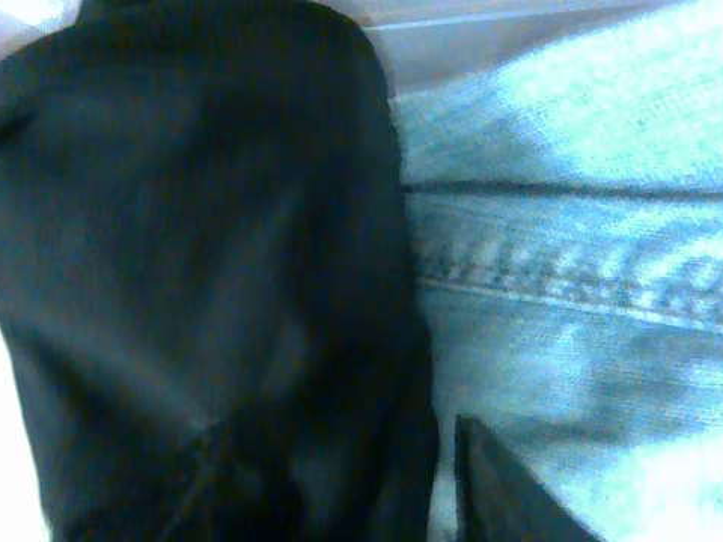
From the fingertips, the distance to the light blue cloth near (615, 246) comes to sixty-seven millimetres.
